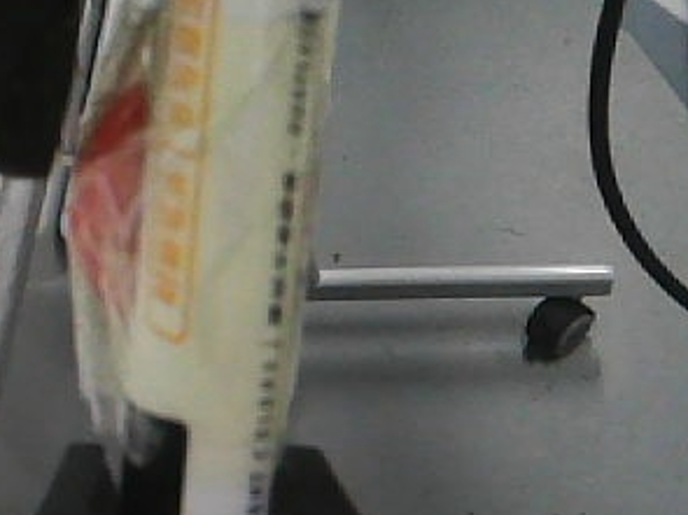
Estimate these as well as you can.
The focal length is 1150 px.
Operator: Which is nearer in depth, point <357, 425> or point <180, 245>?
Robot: point <180, 245>
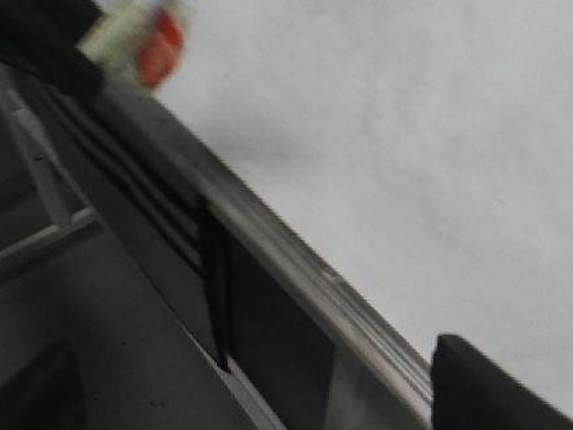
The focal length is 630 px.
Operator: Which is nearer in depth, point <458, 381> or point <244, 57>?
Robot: point <458, 381>
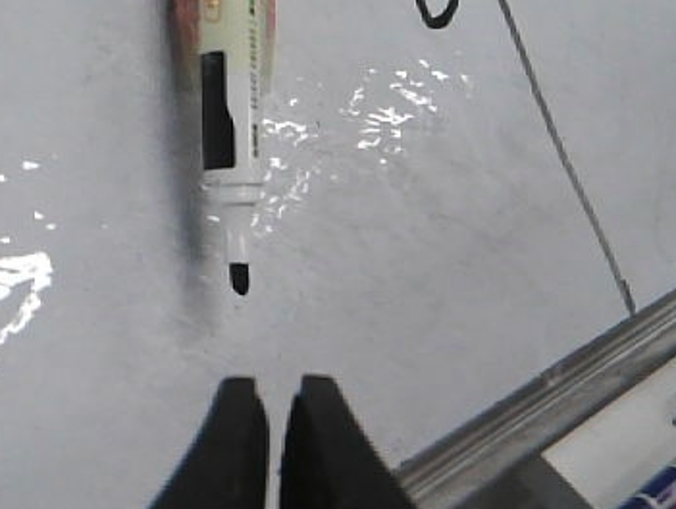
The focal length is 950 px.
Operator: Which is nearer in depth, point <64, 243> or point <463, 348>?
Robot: point <64, 243>
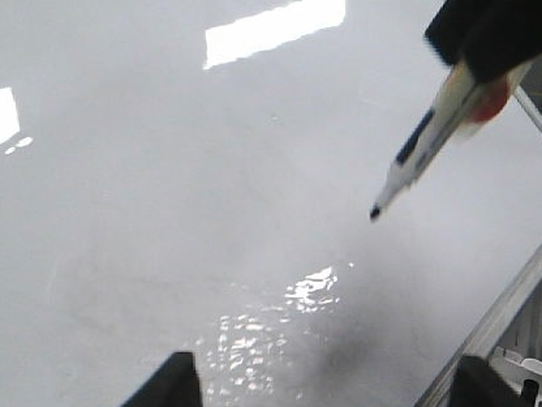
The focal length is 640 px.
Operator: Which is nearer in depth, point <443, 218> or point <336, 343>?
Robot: point <336, 343>
